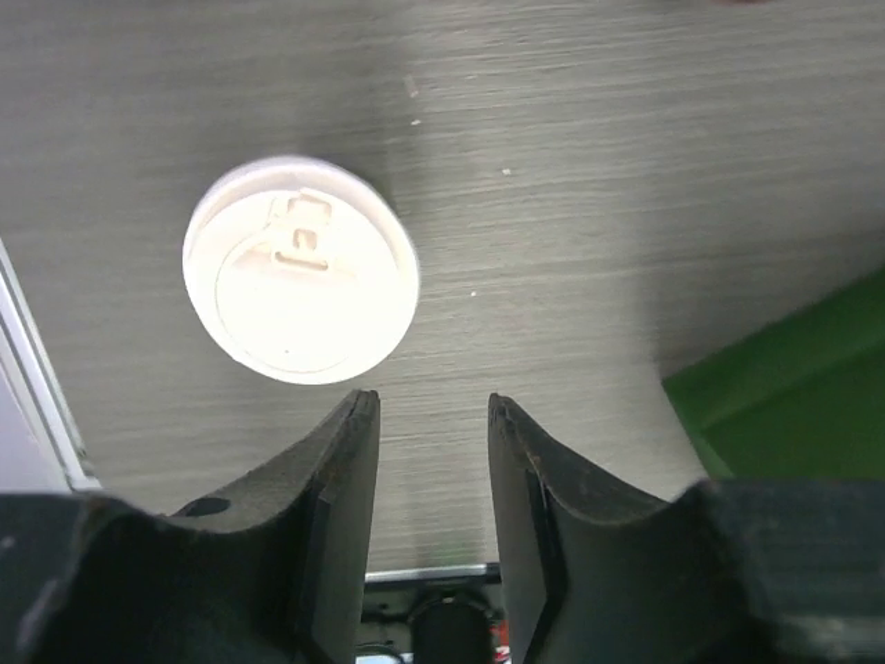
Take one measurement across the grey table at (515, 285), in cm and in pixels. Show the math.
True span ≈ 49.3 cm
Endpoints: (22, 285), (838, 285)
Apparent span = 838 - 22 = 816 px
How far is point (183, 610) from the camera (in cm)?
4.4
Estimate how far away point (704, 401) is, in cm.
32.0
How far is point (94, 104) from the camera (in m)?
0.282
